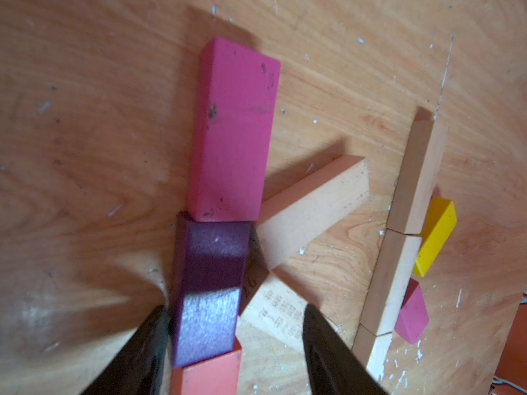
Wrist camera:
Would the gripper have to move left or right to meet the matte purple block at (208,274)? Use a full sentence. Relative to the end effector, the matte purple block at (208,274) falls on the left.
